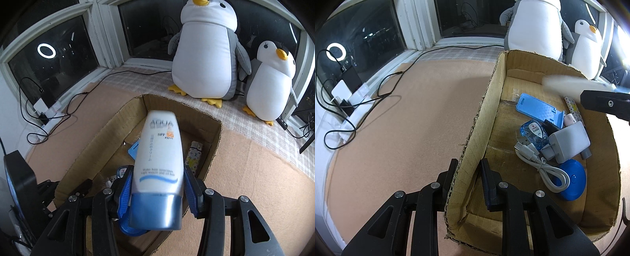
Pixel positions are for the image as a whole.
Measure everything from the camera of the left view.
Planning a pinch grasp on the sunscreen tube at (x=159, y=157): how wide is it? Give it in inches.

approximately 1.8 inches

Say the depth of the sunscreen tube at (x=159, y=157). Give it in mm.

approximately 105 millimetres

